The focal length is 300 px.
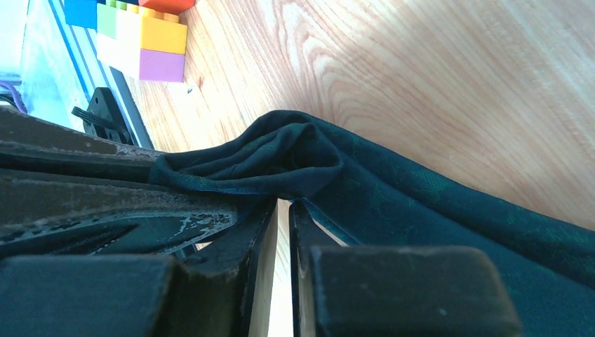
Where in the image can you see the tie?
(421, 204)

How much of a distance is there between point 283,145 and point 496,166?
78 mm

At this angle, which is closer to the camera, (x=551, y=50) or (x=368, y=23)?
(x=551, y=50)

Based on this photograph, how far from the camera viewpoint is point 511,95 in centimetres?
10.1

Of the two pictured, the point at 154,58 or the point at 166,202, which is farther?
the point at 154,58

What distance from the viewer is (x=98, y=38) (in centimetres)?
21.7

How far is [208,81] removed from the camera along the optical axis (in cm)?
19.8

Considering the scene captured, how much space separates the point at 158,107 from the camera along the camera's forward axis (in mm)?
241

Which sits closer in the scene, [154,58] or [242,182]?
[242,182]

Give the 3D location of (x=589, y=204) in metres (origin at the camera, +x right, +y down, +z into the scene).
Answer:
(0.092, 0.012, 0.093)

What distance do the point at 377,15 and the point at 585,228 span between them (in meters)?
0.105

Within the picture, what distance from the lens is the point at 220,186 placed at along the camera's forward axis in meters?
0.097

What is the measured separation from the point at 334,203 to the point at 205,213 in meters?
0.062

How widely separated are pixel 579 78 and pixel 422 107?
0.046 m

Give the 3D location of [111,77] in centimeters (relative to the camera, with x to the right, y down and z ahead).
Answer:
(-17.4, -8.5, 28.5)

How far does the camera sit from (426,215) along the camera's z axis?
0.382 feet

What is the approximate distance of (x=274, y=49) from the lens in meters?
0.160

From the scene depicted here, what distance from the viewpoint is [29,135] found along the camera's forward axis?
0.223 ft
